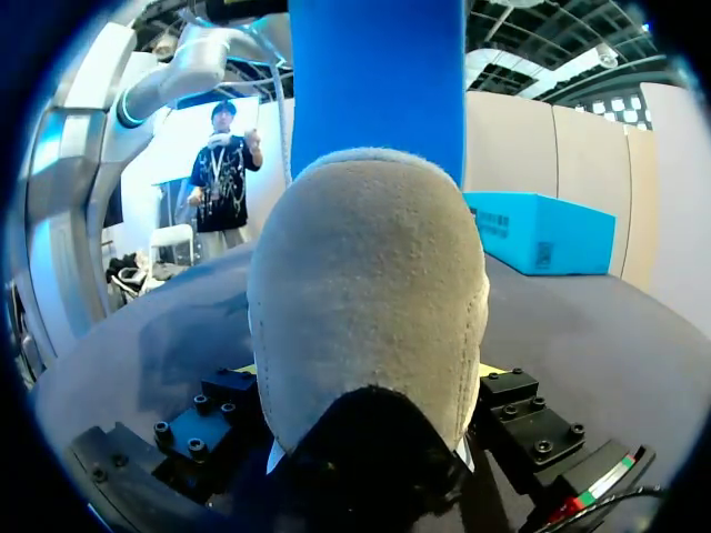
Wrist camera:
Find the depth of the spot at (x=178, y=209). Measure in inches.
59
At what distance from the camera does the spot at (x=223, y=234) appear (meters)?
1.38
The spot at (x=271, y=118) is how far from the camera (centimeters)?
162
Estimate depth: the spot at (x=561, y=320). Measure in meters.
0.20
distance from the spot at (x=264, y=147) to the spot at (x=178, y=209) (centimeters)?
98
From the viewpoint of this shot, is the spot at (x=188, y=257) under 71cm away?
no
